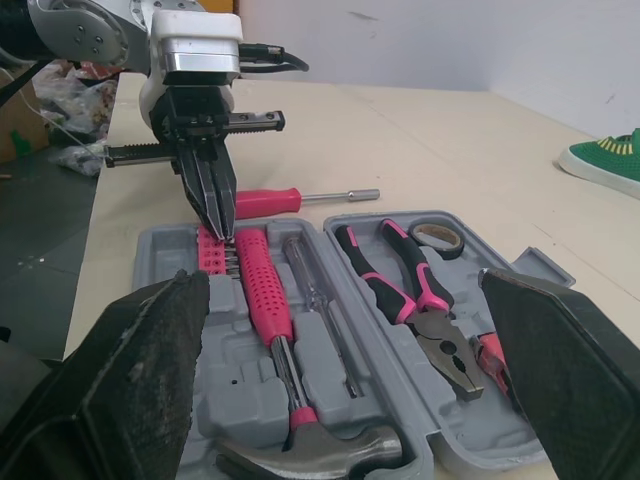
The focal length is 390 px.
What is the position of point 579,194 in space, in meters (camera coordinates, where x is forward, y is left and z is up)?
(0.469, -0.311, 0.057)

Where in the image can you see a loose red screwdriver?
(291, 200)

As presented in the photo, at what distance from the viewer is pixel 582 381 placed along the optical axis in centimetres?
6.3

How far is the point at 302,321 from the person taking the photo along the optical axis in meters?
0.22

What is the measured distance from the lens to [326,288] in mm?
244

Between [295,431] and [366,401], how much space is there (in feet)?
0.12

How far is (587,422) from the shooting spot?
0.06 meters

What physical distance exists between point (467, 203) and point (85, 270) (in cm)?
34.3

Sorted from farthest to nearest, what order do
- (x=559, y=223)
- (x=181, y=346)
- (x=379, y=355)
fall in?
(x=559, y=223) > (x=379, y=355) > (x=181, y=346)

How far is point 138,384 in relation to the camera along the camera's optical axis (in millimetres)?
61

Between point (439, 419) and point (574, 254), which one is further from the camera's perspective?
point (574, 254)

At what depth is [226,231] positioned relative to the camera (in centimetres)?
26.0

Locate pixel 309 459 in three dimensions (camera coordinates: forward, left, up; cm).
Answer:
(15.7, 0.5, -8.8)

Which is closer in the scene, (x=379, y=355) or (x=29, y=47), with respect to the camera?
(x=379, y=355)

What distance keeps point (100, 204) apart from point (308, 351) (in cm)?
21.7

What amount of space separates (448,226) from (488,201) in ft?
0.38

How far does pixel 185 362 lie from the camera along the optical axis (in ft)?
0.27

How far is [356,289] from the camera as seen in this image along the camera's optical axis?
0.804 feet
